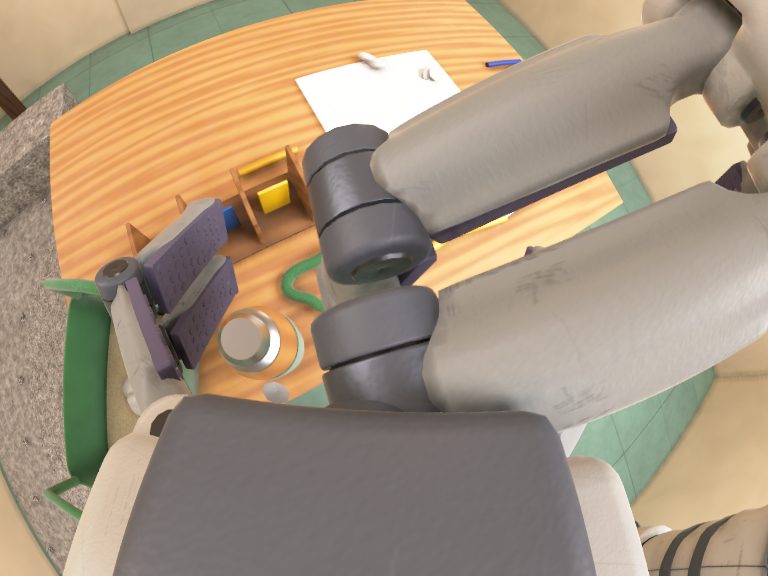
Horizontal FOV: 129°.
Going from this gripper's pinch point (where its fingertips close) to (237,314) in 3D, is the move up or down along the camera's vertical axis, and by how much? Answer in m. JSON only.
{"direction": "down", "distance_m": 0.035}

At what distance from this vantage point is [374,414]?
2.3 cm

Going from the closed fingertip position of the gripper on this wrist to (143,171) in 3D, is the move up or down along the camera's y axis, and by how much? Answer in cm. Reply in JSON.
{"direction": "up", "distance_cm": 22.4}

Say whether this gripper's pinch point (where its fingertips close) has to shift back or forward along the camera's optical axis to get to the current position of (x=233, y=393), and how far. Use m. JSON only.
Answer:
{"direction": "forward", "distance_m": 0.378}

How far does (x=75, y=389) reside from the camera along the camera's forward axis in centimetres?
36.2

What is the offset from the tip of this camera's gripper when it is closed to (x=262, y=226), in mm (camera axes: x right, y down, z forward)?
(-210, -95, 435)

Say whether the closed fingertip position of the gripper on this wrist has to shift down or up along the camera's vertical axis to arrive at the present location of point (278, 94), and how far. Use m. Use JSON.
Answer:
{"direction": "up", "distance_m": 0.407}

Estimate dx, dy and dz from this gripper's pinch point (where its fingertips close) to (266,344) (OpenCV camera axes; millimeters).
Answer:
(-93, 59, 133)

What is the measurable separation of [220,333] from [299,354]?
15.1cm

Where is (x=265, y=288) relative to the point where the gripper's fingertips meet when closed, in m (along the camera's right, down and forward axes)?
(-0.198, 0.014, 0.423)

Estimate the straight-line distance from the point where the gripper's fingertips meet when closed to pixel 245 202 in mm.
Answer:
414

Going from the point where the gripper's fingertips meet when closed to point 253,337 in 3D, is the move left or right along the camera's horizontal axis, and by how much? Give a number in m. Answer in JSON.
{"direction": "left", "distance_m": 0.102}

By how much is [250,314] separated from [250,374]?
0.08 metres

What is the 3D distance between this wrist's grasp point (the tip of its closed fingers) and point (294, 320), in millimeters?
452

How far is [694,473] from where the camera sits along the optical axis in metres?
1.22

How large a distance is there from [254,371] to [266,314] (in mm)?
53

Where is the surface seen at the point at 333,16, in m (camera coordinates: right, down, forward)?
(-0.138, -0.741, 0.719)

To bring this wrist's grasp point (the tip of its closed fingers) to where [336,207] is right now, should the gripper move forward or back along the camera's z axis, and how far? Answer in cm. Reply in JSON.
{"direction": "back", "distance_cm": 9.1}

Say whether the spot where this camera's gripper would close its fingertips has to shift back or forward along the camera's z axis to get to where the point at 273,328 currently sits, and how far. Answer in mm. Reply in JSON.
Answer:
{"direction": "forward", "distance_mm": 159}

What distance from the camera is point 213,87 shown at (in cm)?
61.1
